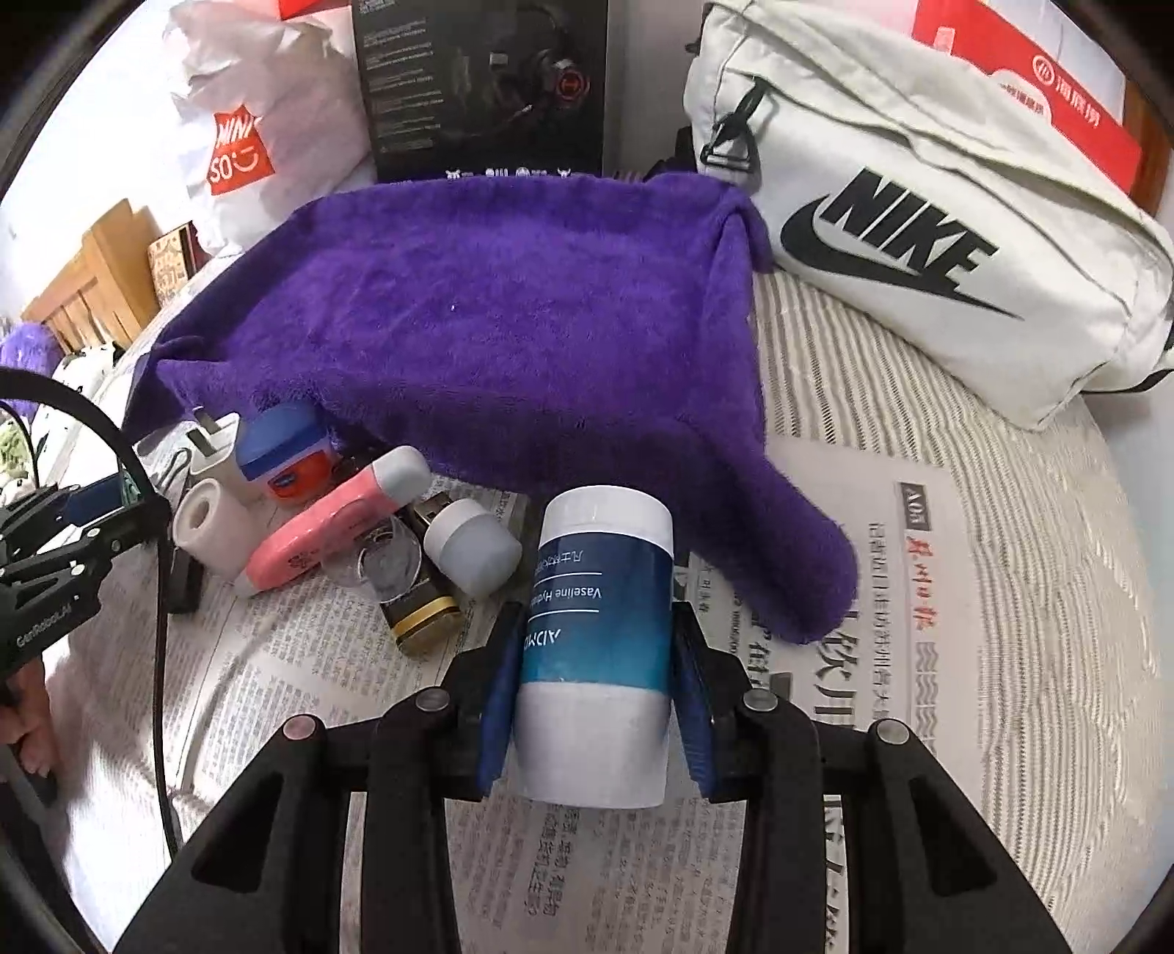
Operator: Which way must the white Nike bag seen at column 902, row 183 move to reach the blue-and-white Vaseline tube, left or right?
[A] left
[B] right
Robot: [A]
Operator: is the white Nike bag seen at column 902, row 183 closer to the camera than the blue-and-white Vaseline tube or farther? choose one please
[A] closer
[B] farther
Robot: [B]
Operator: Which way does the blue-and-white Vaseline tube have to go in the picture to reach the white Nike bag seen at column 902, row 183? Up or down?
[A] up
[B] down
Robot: [A]
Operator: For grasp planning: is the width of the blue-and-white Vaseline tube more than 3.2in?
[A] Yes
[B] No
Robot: [B]
